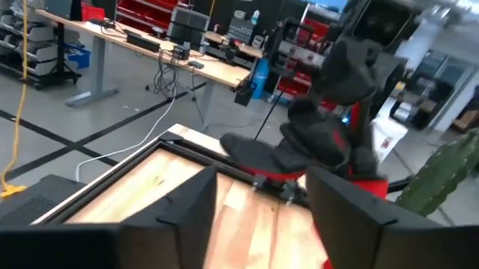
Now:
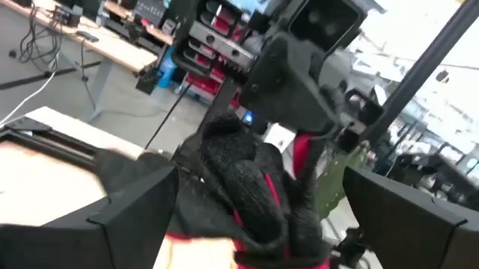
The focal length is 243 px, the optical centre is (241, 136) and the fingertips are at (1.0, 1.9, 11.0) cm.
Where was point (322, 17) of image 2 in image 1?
[380, 20]
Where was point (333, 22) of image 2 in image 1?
[390, 22]
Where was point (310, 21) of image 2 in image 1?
[369, 24]
